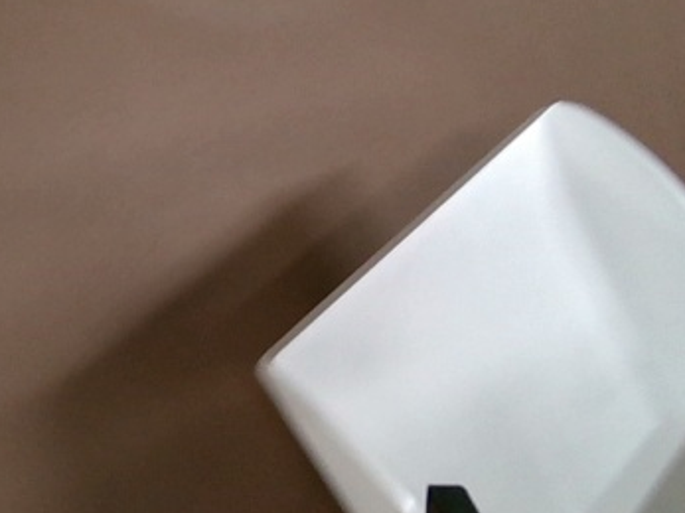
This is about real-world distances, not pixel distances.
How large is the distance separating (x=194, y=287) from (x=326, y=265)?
0.105 m

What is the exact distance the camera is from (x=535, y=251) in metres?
0.491

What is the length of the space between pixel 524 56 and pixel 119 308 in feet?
1.399

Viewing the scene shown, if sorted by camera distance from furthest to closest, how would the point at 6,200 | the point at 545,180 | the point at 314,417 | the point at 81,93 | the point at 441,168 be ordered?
the point at 441,168
the point at 545,180
the point at 81,93
the point at 6,200
the point at 314,417

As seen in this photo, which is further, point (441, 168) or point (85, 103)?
point (441, 168)

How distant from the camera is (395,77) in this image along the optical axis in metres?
0.599

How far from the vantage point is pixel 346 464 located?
13.49 inches

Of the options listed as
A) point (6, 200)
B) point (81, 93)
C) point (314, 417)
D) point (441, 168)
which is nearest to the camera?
point (314, 417)

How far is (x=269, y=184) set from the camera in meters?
0.528

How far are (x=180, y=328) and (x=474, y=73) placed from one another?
33.5cm

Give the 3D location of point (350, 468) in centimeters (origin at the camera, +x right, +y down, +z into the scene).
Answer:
(0.3, 9.3, 34.0)

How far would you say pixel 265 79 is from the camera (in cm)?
52.9

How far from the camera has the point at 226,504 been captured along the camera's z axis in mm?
499

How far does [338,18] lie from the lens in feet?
1.866

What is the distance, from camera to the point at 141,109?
47.4 centimetres

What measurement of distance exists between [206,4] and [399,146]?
0.608 ft

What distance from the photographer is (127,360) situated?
0.463m

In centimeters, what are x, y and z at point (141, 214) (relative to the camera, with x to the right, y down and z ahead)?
(-12.7, -2.7, 47.2)

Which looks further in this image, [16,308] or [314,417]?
[16,308]

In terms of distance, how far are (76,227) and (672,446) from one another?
1.370ft

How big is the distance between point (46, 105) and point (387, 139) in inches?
10.27

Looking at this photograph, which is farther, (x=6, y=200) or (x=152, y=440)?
(x=152, y=440)

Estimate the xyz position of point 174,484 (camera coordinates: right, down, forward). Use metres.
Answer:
(-0.107, 0.145, 0.479)
